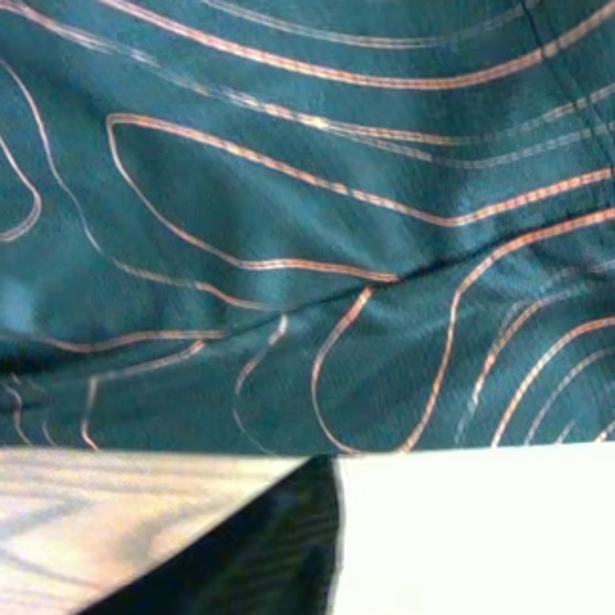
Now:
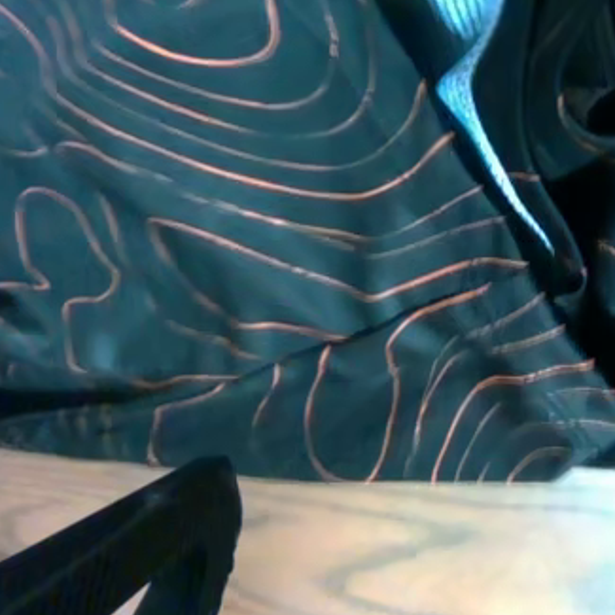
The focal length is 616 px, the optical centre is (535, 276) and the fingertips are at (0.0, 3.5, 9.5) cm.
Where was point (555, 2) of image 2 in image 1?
out of view
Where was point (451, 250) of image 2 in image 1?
[592, 155]
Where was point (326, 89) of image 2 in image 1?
out of view
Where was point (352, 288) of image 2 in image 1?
[422, 211]
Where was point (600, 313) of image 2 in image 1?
out of view
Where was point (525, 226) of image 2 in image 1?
out of view
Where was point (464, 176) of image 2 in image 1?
out of view
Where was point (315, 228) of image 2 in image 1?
[377, 130]
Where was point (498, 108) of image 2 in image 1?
out of view
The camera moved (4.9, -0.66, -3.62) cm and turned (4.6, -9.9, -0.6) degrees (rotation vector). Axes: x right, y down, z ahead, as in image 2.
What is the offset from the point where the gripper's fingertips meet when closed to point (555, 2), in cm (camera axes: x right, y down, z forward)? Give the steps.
Same point in image 1: out of view, so can't triangulate
Estimated depth ~ 10.7 cm
Right of the camera = (x - centre x) * depth / focal length = (555 - 535) * 10.7 / 616 = 0.3 cm
Down from the camera = (y - centre y) * depth / focal length = (2 - 276) * 10.7 / 616 = -4.8 cm
From the fingertips = (right, down, depth) - fingertips = (0.3, -4.8, 10.7) - (0.0, 3.5, 9.5) = (0.3, -8.3, 1.2) cm
Between the fingers? no
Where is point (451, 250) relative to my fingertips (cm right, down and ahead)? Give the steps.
Same point in image 1: (592, 155)
Lens distortion: small
With the camera's turn undone = (592, 155) rotated by (-4.6, 9.9, 0.6) degrees = (702, 204)
Parallax in x = 702 - 451 = 251 px
Pixels from centre = 702 - 535 = 167 px
Depth = (focal length * move right - pixels from centre * move ahead) / parallax = (616 * 4.9 - 167 * (-3.62)) / 251 = (3018.4 - (-604.54)) / 251 = 3622.94 / 251 = 14.4 cm
Right of the camera = (x - centre x) * depth / focal length = (451 - 535) * 14.4 / 616 = -2.0 cm
Down from the camera = (y - centre y) * depth / focal length = (250 - 276) * 14.4 / 616 = -0.6 cm
From the fingertips = (right, down, depth) - fingertips = (-2.0, -0.6, 14.4) - (0.0, 3.5, 9.5) = (-2.0, -4.1, 4.9) cm
Between the fingers? no
